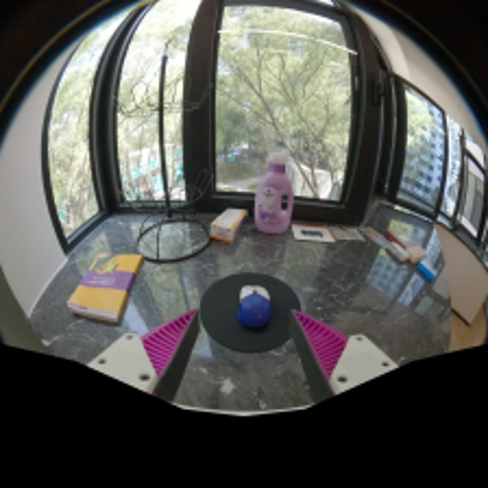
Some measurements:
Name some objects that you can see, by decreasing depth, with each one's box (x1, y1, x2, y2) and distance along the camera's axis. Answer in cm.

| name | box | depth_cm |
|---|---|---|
| black wire stand | [122, 46, 213, 264] | 75.7 |
| white card | [292, 224, 335, 242] | 67.3 |
| orange white box | [209, 209, 248, 244] | 57.9 |
| purple detergent bottle | [255, 150, 294, 233] | 57.2 |
| black round mouse pad | [200, 272, 301, 353] | 39.4 |
| yellow purple book | [68, 255, 144, 322] | 35.6 |
| blue computer mouse | [237, 285, 270, 329] | 33.2 |

